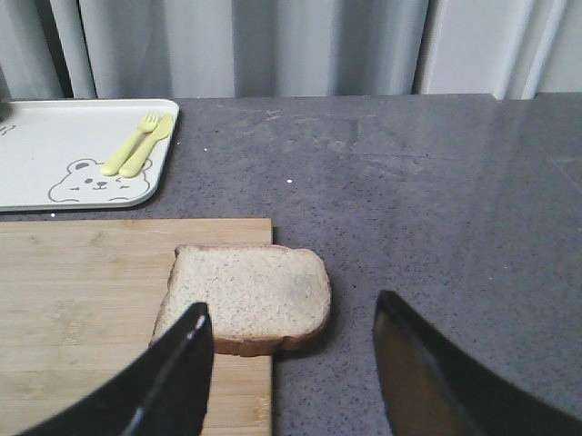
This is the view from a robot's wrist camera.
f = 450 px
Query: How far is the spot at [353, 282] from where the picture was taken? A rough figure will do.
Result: Roughly 42 cm
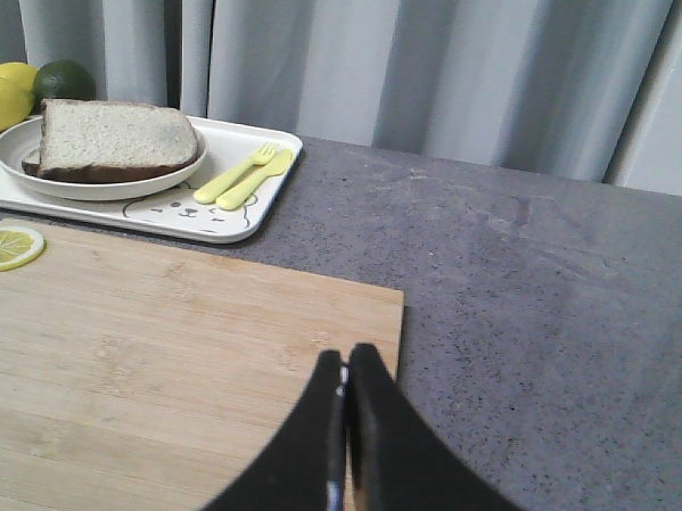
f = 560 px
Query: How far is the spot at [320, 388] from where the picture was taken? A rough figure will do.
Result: Roughly 9 cm
